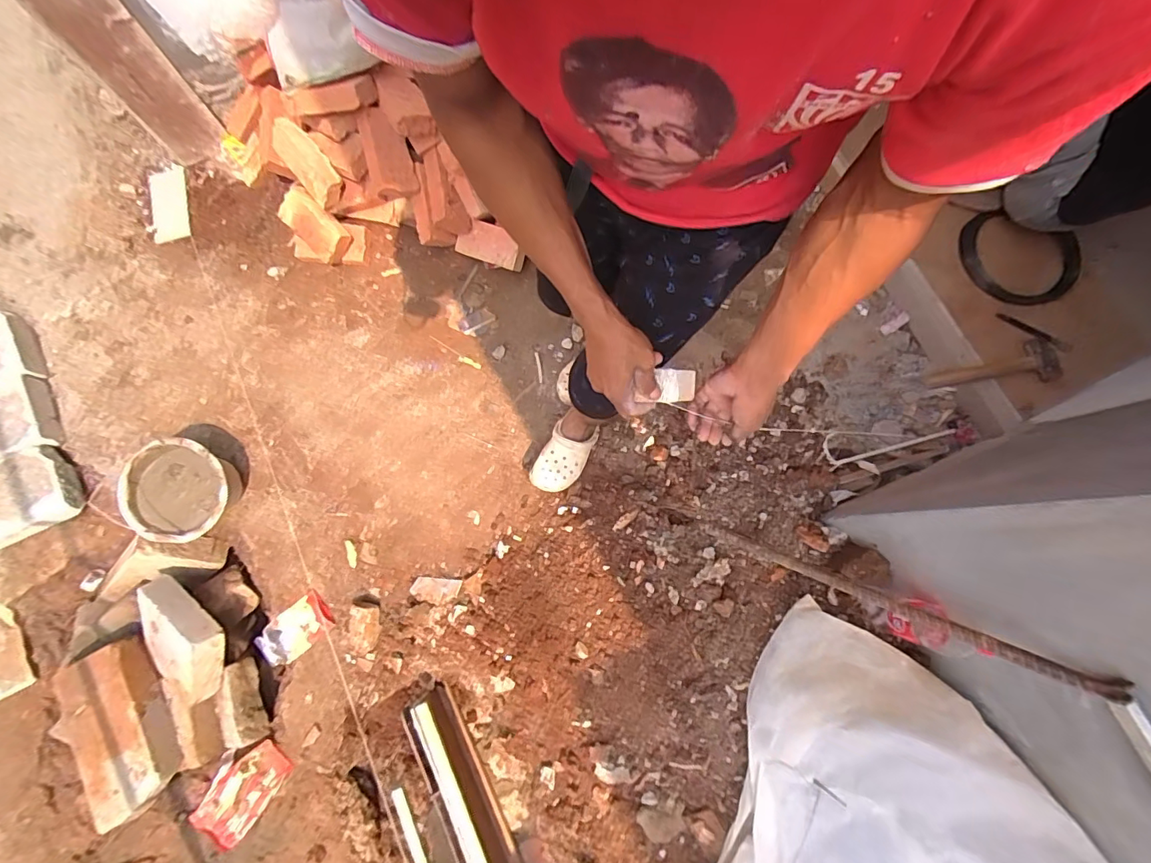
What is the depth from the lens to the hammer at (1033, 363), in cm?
128.1
